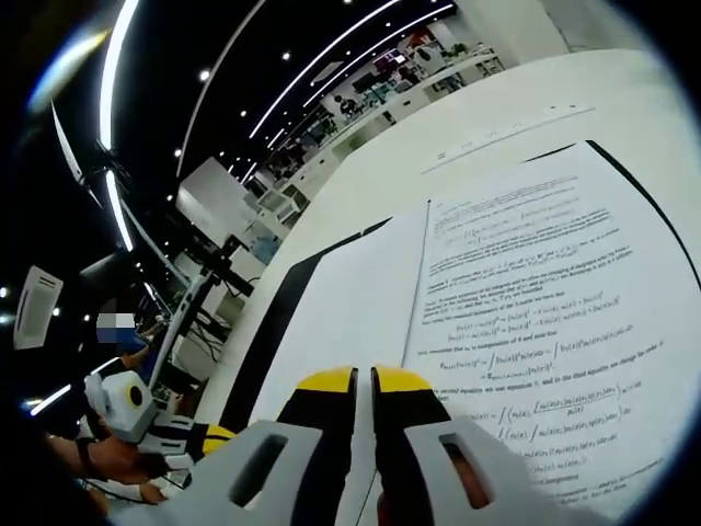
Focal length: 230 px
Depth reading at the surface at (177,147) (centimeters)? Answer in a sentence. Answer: I'd estimate 253.1 centimeters.
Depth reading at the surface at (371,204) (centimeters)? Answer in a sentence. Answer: I'd estimate 35.3 centimeters.
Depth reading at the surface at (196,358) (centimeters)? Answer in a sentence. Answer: I'd estimate 121.3 centimeters.
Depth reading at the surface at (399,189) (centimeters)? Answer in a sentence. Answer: I'd estimate 32.1 centimeters.
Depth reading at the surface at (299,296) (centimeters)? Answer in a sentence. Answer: I'd estimate 31.1 centimeters.
